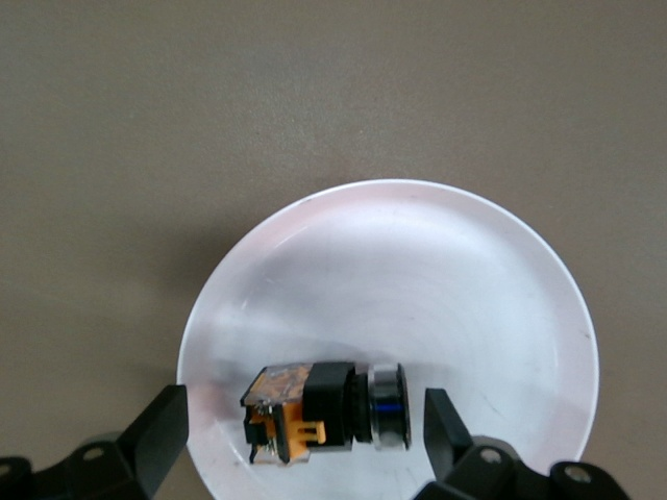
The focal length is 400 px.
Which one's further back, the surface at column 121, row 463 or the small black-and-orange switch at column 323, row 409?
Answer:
the small black-and-orange switch at column 323, row 409
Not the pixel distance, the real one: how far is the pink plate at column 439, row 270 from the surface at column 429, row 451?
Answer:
about 7.8 centimetres
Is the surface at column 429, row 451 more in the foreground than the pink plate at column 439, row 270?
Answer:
yes
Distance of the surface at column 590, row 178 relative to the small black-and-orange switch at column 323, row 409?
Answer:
about 16.0 centimetres
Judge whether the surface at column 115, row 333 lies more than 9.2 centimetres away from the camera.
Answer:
yes
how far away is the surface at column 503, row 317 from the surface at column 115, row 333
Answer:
about 18.4 centimetres
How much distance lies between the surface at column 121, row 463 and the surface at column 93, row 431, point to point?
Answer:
about 11.7 centimetres
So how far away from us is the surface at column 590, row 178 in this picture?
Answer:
about 18.7 centimetres
